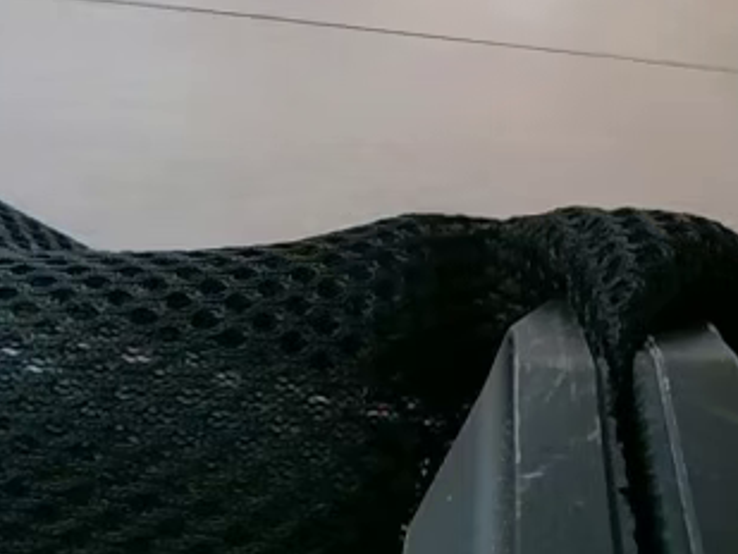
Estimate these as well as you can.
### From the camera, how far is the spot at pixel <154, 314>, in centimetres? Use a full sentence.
Relative to the camera, the spot at pixel <154, 314> sits at a depth of 10.2 centimetres.

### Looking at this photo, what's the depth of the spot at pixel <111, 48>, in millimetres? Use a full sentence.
The range from the camera to the spot at pixel <111, 48> is 237 millimetres.

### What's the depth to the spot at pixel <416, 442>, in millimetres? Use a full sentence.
The spot at pixel <416, 442> has a depth from the camera of 92 millimetres.

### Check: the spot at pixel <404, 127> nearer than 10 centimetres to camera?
no

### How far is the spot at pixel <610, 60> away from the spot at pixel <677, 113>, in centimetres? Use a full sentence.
The spot at pixel <677, 113> lies at a distance from the spot at pixel <610, 60> of about 3.3 centimetres.

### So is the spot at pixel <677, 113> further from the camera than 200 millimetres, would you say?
yes

